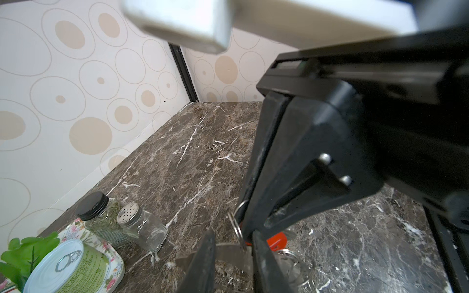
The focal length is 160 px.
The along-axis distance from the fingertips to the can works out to 76 millimetres.
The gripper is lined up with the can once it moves 227 millimetres left and 164 millimetres down.
